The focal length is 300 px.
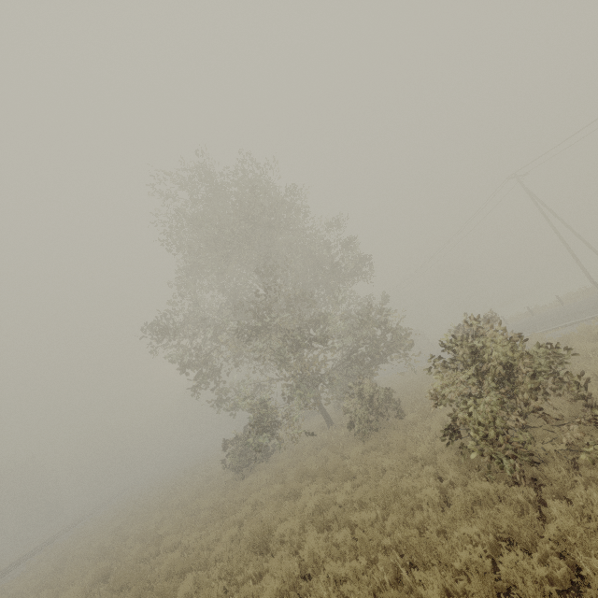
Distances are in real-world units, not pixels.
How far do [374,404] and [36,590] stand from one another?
62.3 ft

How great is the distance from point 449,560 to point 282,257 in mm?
18191

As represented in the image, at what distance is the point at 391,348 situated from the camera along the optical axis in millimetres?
17625

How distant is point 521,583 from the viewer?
3990 millimetres

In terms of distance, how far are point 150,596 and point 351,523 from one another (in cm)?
637

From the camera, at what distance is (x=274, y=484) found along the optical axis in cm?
1303

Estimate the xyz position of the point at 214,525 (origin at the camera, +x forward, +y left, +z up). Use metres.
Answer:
(11.66, 3.30, -8.84)

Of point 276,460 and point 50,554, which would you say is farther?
point 50,554

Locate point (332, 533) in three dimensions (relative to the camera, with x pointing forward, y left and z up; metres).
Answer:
(7.47, -0.83, -5.85)

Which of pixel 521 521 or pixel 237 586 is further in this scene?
pixel 237 586

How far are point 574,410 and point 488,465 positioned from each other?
116 inches

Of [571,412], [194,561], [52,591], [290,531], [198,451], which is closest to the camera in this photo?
[571,412]

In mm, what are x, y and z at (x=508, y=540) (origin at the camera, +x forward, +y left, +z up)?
(5086, -3568, -4108)

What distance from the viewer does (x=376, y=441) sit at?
11.7 metres

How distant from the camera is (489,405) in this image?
6.48 metres

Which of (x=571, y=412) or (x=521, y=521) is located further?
(x=571, y=412)

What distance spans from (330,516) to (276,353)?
755 centimetres

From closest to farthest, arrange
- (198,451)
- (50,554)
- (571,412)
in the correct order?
(571,412) → (50,554) → (198,451)

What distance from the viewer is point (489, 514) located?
17.9 feet

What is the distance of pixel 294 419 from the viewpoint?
529 inches
